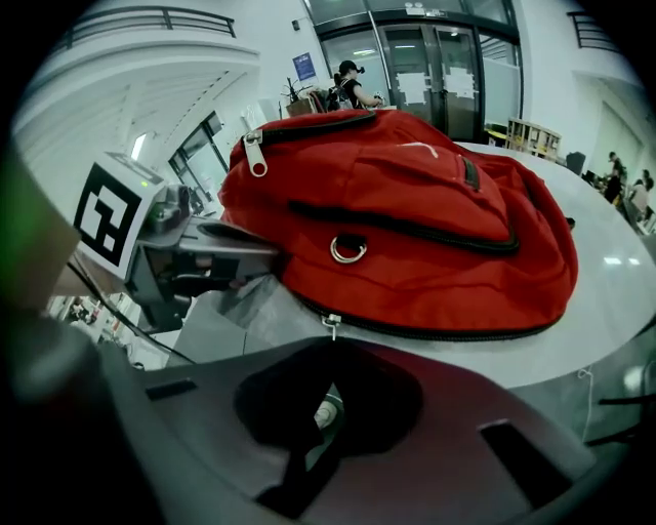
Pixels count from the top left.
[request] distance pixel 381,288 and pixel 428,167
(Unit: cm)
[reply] 10.3cm
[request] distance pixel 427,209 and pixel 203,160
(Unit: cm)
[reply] 493.3cm
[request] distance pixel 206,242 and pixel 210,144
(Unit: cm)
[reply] 447.3cm
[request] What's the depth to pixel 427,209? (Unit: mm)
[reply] 100mm
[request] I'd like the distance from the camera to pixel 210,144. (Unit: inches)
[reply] 97.1in
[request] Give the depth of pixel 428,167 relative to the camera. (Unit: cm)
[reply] 10.0cm
